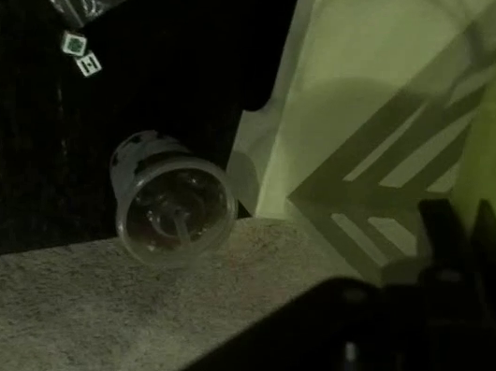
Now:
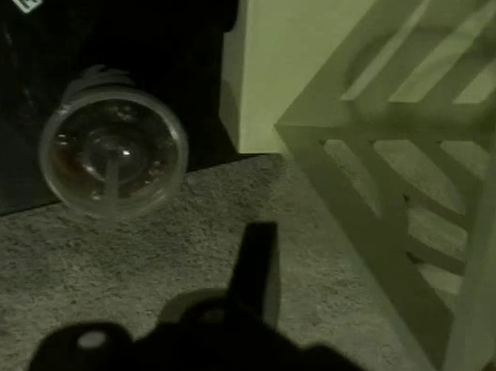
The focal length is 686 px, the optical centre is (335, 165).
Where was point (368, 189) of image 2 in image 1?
[380, 261]
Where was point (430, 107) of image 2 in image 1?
[409, 192]
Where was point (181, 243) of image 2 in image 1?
[108, 288]
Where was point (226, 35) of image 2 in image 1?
[245, 114]
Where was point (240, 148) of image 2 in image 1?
[256, 212]
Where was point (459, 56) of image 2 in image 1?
[435, 155]
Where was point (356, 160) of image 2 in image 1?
[360, 235]
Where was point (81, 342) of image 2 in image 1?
on the gripper
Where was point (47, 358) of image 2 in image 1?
on the gripper
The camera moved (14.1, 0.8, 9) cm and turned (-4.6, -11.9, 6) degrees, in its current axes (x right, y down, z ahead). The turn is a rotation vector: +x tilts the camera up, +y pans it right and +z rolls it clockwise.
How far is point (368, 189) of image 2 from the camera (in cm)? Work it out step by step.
In image 1: (380, 261)
Lens distortion: small
Without the rotation = (380, 261) rotated by (4.6, 11.9, -6) degrees = (533, 195)
Parallax in x = 533 - 368 = 165 px
Pixels from centre = 533 - 335 = 198 px
Depth = (focal length * move right - pixels from centre * move ahead) / parallax = (686 * 14.1 - 198 * 9) / 165 = (9672.6 - 1782) / 165 = 7890.6 / 165 = 47.8 cm
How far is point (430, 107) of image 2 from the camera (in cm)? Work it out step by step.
In image 1: (409, 192)
Lens distortion: small
Without the rotation = (409, 192) rotated by (4.6, 11.9, -6) degrees = (558, 121)
Parallax in x = 558 - 430 = 128 px
Pixels from centre = 558 - 335 = 223 px
Depth = (focal length * move right - pixels from centre * move ahead) / parallax = (686 * 14.1 - 223 * 9) / 128 = (9672.6 - 2007) / 128 = 7665.6 / 128 = 59.9 cm
